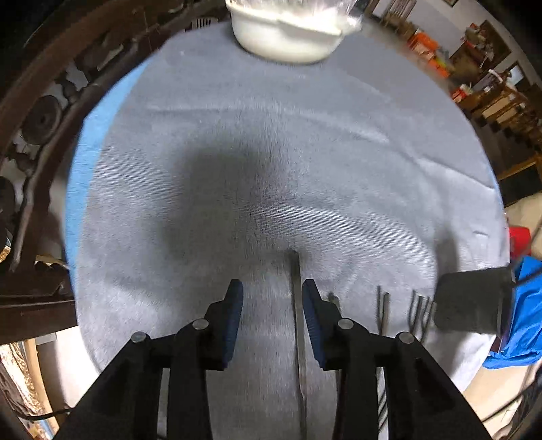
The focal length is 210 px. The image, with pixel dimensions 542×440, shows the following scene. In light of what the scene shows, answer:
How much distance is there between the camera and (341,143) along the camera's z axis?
20.1 cm

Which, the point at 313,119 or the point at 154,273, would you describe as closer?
the point at 154,273

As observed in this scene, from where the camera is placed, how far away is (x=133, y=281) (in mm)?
141

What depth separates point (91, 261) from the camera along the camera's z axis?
135 millimetres

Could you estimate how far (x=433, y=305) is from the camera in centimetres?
18.4

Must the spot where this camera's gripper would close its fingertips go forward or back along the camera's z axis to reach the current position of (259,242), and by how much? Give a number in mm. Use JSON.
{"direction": "forward", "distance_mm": 35}

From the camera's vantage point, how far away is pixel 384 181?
0.659 feet

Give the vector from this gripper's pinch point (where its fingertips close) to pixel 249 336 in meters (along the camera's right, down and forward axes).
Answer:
(-0.015, 0.047, 0.019)

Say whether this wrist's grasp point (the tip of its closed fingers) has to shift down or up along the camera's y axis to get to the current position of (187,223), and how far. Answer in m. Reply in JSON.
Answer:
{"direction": "up", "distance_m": 0.042}

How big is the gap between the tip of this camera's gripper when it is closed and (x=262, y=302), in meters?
0.033

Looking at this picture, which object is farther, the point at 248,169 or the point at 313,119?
the point at 313,119

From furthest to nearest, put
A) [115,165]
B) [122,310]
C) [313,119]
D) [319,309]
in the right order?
1. [313,119]
2. [115,165]
3. [122,310]
4. [319,309]

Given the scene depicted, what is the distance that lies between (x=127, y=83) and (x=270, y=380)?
375 millimetres

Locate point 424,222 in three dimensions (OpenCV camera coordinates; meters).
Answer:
(0.188, -0.012, 0.202)

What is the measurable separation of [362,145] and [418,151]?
0.362 feet

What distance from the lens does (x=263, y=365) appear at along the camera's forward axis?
0.145 metres

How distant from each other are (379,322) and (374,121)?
0.791 feet

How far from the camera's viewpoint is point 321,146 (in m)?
0.195

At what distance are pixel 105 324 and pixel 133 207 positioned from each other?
109 millimetres

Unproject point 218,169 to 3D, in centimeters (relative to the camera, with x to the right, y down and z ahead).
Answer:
(-4.4, -5.5, 17.2)

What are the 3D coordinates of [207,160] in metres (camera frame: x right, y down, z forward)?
(-0.055, -0.064, 0.171)

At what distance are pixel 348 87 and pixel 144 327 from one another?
14.50 inches

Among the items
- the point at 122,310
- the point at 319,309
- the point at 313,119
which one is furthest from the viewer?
the point at 313,119

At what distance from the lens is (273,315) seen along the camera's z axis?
0.156 metres

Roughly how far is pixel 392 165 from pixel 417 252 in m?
0.106

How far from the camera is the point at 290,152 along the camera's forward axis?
0.187 m
